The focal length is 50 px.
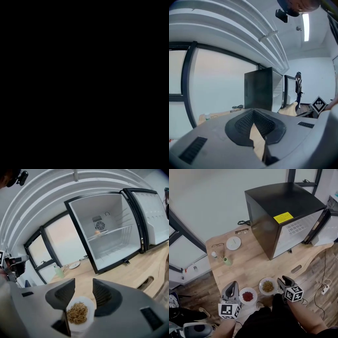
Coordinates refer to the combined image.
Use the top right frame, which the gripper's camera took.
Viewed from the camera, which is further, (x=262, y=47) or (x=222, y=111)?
(x=262, y=47)

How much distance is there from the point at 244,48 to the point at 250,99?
0.933 meters

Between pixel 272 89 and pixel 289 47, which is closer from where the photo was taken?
pixel 272 89

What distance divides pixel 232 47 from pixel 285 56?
5.291 feet

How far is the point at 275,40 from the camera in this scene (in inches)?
31.92

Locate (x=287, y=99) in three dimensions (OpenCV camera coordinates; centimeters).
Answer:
(48.0, 22.0, 62.6)

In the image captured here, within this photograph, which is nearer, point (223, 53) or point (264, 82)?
point (264, 82)

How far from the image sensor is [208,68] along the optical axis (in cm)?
64.5

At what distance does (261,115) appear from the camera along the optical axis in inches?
3.23

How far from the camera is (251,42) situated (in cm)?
89.4

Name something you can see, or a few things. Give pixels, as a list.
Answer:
- white ribbed ceiling [245,30]
- long strip lamp [305,26]
- plain white wall [317,72]

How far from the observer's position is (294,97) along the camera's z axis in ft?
2.306

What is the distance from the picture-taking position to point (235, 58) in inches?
39.94

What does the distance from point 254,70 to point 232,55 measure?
2.417 feet

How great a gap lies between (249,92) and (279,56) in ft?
5.461

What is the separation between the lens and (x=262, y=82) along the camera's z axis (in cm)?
41.0

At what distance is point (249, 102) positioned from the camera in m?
0.522

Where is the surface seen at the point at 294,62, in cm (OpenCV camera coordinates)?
(235.5, -123.3, 226.5)
